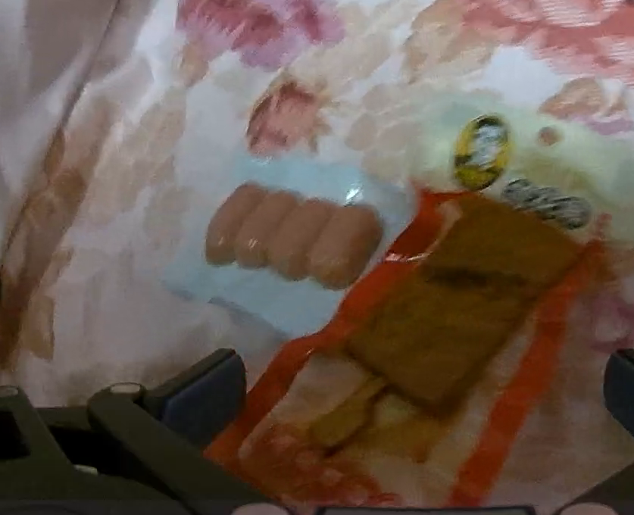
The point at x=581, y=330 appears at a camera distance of 14.8 cm.
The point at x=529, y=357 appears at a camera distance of 14.1 cm.
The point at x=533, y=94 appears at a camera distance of 18.9 cm.
